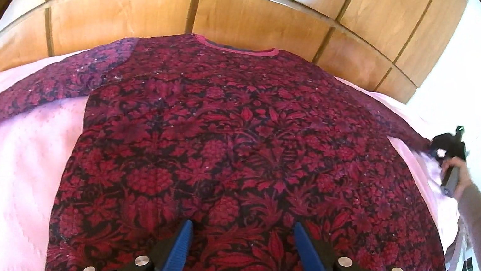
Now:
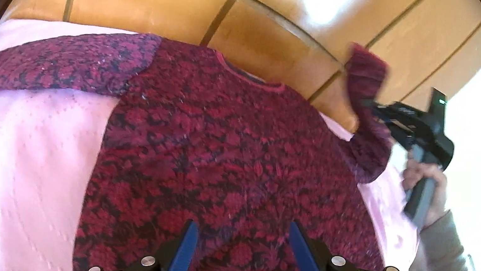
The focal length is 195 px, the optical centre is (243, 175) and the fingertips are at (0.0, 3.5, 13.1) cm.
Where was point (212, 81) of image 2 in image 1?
[192, 56]
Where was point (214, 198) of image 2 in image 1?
[191, 151]
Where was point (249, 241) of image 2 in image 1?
[236, 193]
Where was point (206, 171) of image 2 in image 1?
[183, 126]
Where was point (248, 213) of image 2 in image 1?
[235, 162]
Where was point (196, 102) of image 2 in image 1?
[174, 73]
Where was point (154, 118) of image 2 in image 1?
[126, 89]
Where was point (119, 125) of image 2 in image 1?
[94, 105]
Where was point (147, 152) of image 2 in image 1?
[120, 119]
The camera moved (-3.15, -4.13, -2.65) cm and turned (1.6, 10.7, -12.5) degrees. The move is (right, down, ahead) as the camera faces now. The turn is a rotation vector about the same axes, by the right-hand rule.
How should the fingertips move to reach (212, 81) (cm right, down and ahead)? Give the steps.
Same point in image 1: (192, 56)
Lens distortion: too large to triangulate
Depth by eye ≈ 23.5 cm
Right of the camera ≈ -4.1 cm
Down from the camera ≈ -12.4 cm
Offset = (right, down, depth) - fingertips = (-4.1, -12.4, 23.5) - (0.0, 3.5, 13.1) = (-4.1, -15.9, 10.4) cm
Would closing now pinch that exact spot? no
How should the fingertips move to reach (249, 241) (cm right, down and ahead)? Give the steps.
Same point in image 1: (236, 193)
Lens distortion: small
Without the rotation = (236, 193) rotated by (-1.6, -10.7, 12.5) degrees = (195, 193)
Parallax in x = 195 - 249 = -54 px
Pixels from centre = 195 - 243 = -48 px
Depth = (focal length · move right - pixels from centre · move ahead) / parallax = (195 · (-3.15) - (-48) · (-2.65)) / (-54) = (-614.25 - 127.2) / (-54) = -741.45 / (-54) = 13.7 cm
Right of the camera ≈ 0.5 cm
Down from the camera ≈ 4.9 cm
Offset = (right, down, depth) - fingertips = (0.5, 4.9, 13.7) - (0.0, 3.5, 13.1) = (0.5, 1.4, 0.6) cm
Would closing now pinch that exact spot? maybe
